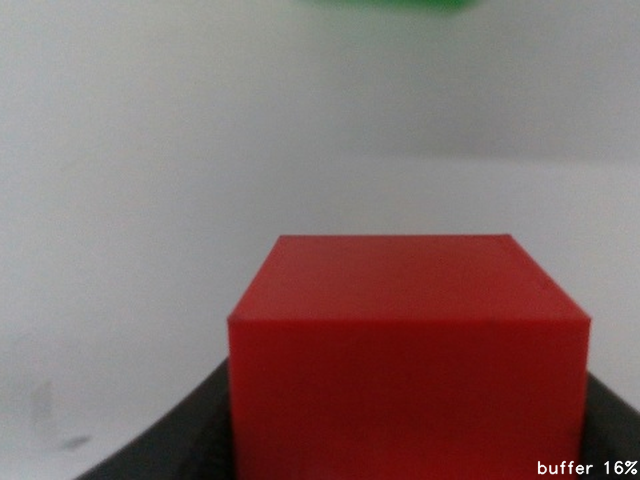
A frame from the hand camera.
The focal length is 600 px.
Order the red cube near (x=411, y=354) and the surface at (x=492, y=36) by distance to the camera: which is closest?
the red cube near (x=411, y=354)

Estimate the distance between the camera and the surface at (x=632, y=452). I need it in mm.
around 78 millimeters

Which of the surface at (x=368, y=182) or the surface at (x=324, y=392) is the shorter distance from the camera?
the surface at (x=324, y=392)

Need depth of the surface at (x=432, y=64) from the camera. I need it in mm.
around 185 millimeters

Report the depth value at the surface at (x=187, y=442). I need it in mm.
around 84 millimeters

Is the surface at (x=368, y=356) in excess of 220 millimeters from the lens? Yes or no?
no

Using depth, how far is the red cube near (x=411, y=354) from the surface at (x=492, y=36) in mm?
around 127 millimeters

